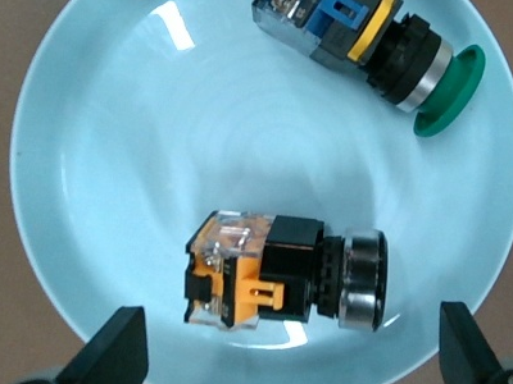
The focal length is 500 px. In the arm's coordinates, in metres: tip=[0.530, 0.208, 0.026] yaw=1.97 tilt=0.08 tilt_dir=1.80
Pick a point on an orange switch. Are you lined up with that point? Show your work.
Orange switch: pixel (285, 274)
Spot straight below the gripper: (296, 314)
Gap right in the picture ≈ -0.003 m
Gap up in the picture ≈ 0.013 m
Picture right, in the arm's axes = (cos(yaw), sin(yaw)) = (cos(1.97), sin(1.97)) = (-0.389, 0.921)
Picture up, in the arm's axes = (-sin(yaw), cos(yaw)) = (-0.921, -0.389)
Move = gap right · picture right + gap up · picture up = -0.003 · (-0.389, 0.921) + 0.013 · (-0.921, -0.389) = (-0.011, -0.008) m
Target = tip + move = (0.530, 0.208) + (-0.011, -0.008) = (0.519, 0.200) m
Distance to move = √((-0.011)² + (-0.008)²) = 0.014 m
Lined up (within 0.02 m)? 0.014 < 0.02, so yes
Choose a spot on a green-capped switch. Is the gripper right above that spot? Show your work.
Green-capped switch: pixel (364, 36)
Spot straight below the gripper: (296, 314)
Gap right in the picture ≈ 0.024 m
Gap up in the picture ≈ 0.091 m
Picture right, in the arm's axes = (cos(yaw), sin(yaw)) = (cos(1.97), sin(1.97)) = (-0.389, 0.921)
Picture up, in the arm's axes = (-sin(yaw), cos(yaw)) = (-0.921, -0.389)
Move = gap right · picture right + gap up · picture up = 0.024 · (-0.389, 0.921) + 0.091 · (-0.921, -0.389) = (-0.093, -0.013) m
Target = tip + move = (0.530, 0.208) + (-0.093, -0.013) = (0.437, 0.195) m
Distance to move = √((-0.093)² + (-0.013)²) = 0.094 m
Lined up (within 0.02 m)? 0.094 ≥ 0.02, so no
